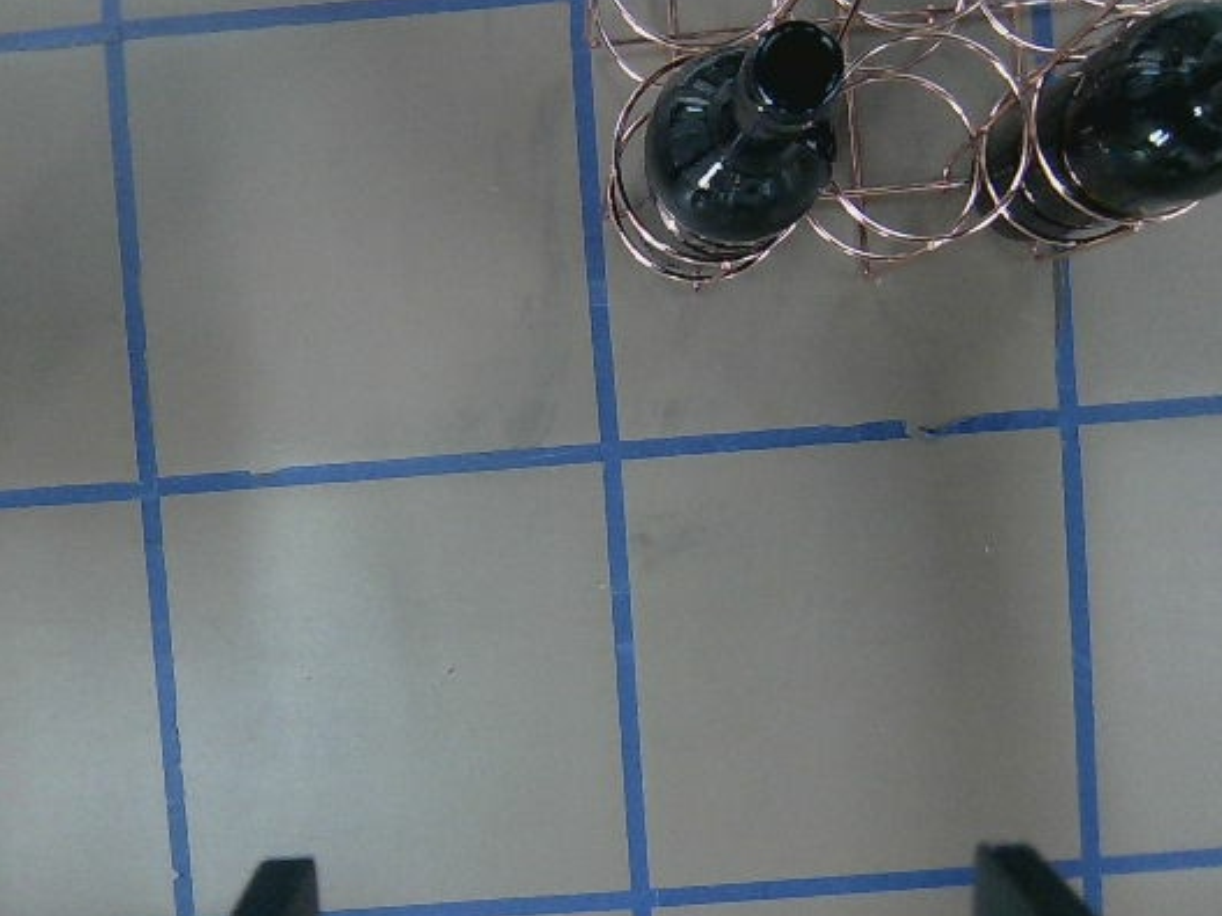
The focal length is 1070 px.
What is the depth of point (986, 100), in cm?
54.6
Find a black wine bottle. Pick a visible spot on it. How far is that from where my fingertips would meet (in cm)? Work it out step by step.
Where the fingertips would meet: pixel (640, 873), depth ~ 16.0 cm
Black wine bottle: pixel (1174, 107), depth ~ 37.8 cm
Forward = object depth - fingertip depth = 37.8 - 16.0 = 21.8 cm
Right of the fingertips ~ 20.4 cm
Down from the fingertips ~ -18.9 cm
Distance = sqrt(forward**2 + right**2 + down**2) = sqrt(21.8**2 + 20.4**2 + (-18.9)**2) = 35.3 cm
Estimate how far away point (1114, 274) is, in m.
0.551
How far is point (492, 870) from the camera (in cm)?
57.0
